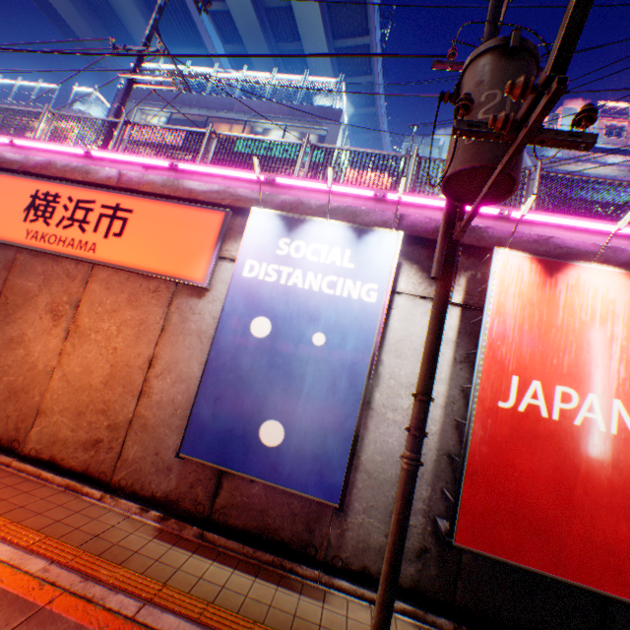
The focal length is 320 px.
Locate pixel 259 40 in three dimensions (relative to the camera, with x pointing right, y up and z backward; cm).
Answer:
(-481, 2369, -2722)

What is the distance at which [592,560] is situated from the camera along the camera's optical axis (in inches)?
159

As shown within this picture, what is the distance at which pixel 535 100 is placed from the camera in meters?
2.24

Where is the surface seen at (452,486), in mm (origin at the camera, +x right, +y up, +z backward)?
(2183, -2731, -5008)

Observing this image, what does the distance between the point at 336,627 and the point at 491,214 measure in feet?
23.3

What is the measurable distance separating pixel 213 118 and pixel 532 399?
78.0ft

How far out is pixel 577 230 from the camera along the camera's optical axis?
5848mm

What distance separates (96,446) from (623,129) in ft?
116

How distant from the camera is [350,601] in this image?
15.2ft

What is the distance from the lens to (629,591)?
3.93 meters

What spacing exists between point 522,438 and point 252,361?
4.12 m

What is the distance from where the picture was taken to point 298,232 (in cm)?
552

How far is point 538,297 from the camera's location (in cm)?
477

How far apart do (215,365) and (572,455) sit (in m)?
5.37

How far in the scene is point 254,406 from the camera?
16.5ft

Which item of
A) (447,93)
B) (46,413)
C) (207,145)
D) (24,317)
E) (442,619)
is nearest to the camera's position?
(447,93)

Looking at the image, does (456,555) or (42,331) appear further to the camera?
(42,331)

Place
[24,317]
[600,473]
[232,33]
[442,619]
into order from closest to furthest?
1. [600,473]
2. [442,619]
3. [24,317]
4. [232,33]

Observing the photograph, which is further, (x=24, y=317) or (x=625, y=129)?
(x=625, y=129)

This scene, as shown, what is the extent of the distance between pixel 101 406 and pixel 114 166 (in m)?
5.60

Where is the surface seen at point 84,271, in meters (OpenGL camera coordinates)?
(-4.94, 0.94, -6.74)

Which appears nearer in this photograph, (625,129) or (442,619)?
(442,619)

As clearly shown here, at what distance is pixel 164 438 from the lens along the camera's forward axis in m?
5.79
